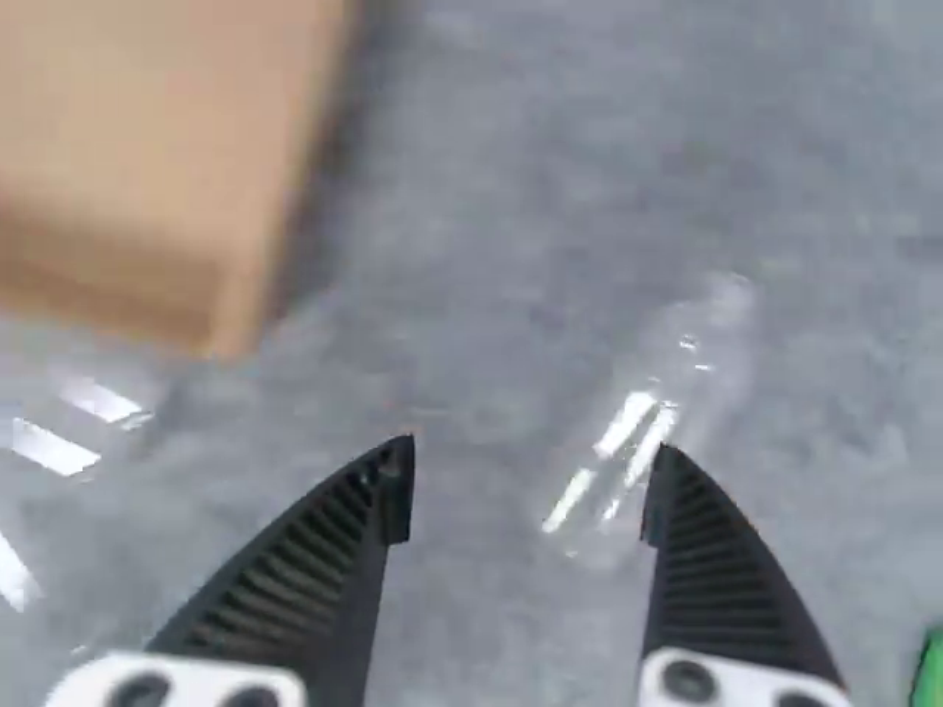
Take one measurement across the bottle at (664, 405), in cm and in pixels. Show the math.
Actual size ≈ 12.5 cm
Endpoints: (564, 551), (749, 283)
Apparent size = √((749 − 564)² + (551 − 283)²) = 326 px
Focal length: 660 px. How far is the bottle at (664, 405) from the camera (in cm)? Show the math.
Distance from the camera = focal length × actual size / apparent size = 660 × 12.5 / 326 = 25.3 cm
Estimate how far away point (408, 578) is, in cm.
25.4
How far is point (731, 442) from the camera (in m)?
0.262
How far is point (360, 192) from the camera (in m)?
0.230
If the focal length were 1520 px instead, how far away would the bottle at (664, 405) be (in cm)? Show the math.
Distance from the camera = focal length × actual size / apparent size = 1520 × 12.5 / 326 = 58.3 cm
